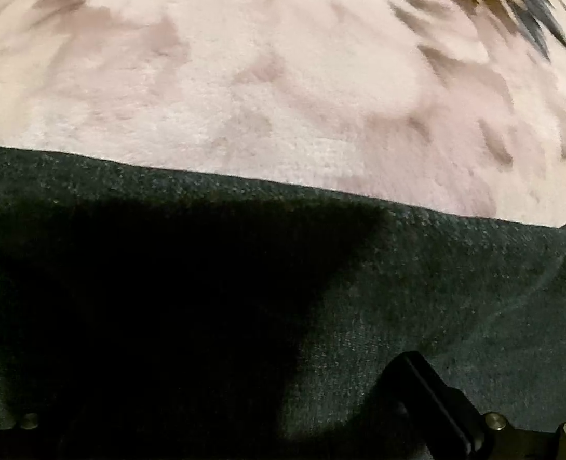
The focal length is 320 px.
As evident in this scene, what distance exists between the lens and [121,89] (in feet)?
0.334

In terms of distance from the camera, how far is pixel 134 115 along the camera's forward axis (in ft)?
0.330

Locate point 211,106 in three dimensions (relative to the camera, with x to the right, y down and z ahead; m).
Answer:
(-0.025, -0.046, 0.109)

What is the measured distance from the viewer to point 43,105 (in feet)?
0.321

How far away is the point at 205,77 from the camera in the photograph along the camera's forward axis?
111mm

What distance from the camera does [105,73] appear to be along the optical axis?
0.103m

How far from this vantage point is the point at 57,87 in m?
0.100

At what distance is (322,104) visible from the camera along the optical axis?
0.394 feet

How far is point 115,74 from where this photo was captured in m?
0.103

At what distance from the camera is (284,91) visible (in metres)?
0.117
